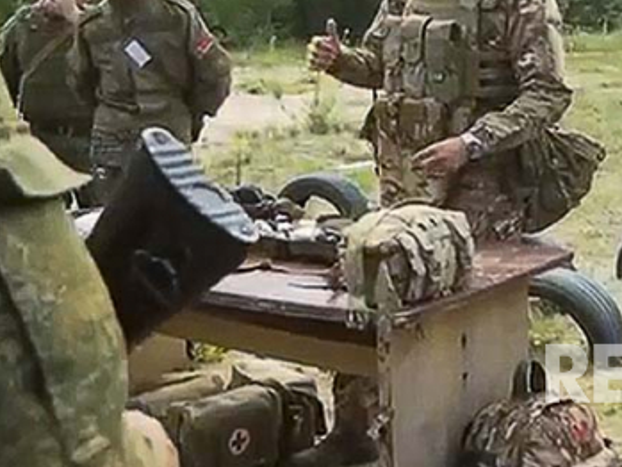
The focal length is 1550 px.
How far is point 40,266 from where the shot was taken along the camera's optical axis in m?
1.32

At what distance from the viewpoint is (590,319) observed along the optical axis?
10.6ft

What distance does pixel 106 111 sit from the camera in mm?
3428

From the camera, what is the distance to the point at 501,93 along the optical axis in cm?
355

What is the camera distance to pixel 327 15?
2.97 metres

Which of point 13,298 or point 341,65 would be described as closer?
point 13,298

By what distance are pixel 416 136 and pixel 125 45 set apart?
2.22 ft

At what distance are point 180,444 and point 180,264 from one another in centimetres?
152

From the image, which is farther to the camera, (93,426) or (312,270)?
(312,270)

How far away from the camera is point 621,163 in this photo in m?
3.20

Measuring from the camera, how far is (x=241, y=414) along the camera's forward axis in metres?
3.32

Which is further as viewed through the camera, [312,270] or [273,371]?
[273,371]

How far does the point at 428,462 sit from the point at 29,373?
1.51m

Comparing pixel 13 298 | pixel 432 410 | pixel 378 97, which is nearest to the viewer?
pixel 13 298

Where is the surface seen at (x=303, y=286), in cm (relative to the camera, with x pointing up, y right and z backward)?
(-9, -1, -283)

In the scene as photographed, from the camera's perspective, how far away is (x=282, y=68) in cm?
293

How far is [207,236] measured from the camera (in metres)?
1.51

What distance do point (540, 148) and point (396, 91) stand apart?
35cm

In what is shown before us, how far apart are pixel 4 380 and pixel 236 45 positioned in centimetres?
161

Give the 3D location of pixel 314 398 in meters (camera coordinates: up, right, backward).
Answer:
(-0.37, 0.01, -3.54)

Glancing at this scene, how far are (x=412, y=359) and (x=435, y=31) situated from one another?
102cm

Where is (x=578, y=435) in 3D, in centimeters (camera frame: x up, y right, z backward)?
(-37, 49, -282)

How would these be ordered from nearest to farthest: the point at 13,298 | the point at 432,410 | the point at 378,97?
the point at 13,298 < the point at 432,410 < the point at 378,97
